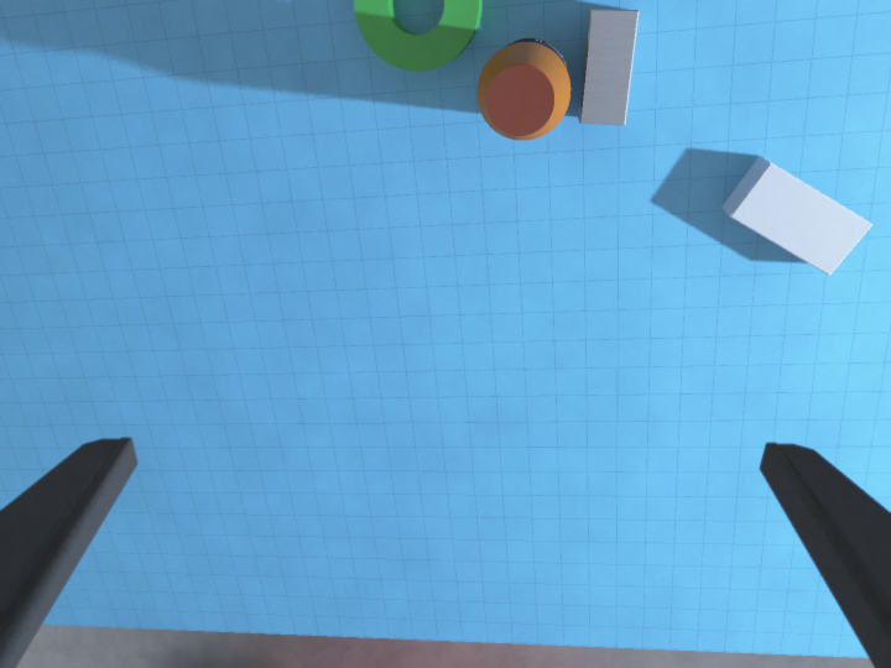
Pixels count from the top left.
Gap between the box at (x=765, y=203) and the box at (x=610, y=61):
8.1 cm
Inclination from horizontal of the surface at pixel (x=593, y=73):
0 degrees
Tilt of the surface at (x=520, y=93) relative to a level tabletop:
0 degrees
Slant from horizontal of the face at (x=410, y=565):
0 degrees
